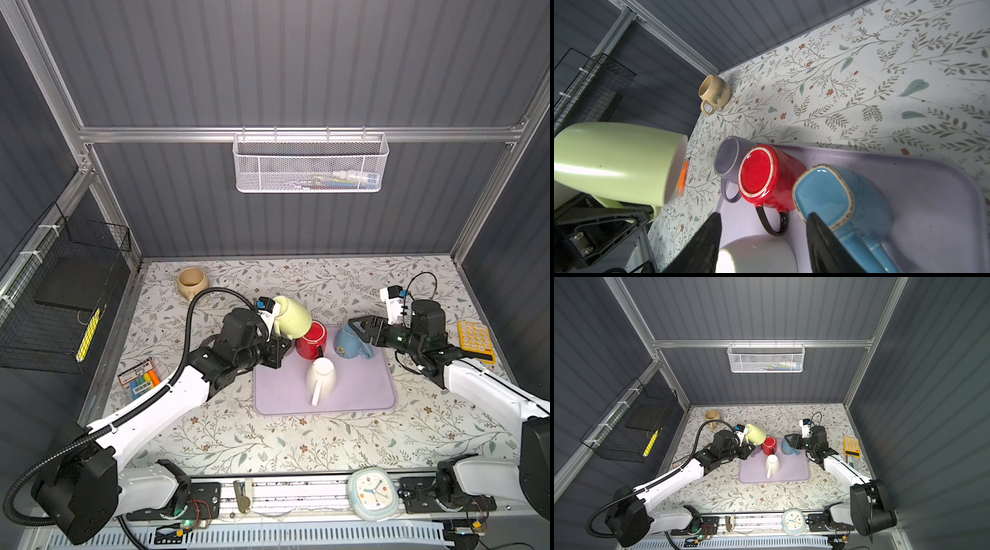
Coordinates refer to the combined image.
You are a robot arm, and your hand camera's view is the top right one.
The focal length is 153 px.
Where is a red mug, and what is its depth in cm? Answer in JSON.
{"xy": [766, 174], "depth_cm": 20.6}
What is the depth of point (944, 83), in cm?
18.9
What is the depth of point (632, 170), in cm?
15.0
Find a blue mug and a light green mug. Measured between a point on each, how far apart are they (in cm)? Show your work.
Blue mug: at (837, 196), depth: about 12.4 cm
Light green mug: at (615, 162), depth: about 14.7 cm
Difference across the image: about 20.3 cm
Depth difference = 14.7 - 12.4 = 2.3 cm
Total distance = sqrt(difference across the image^2 + depth difference^2) = sqrt(20.3^2 + 2.3^2) = 20.4 cm
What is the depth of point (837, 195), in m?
0.124
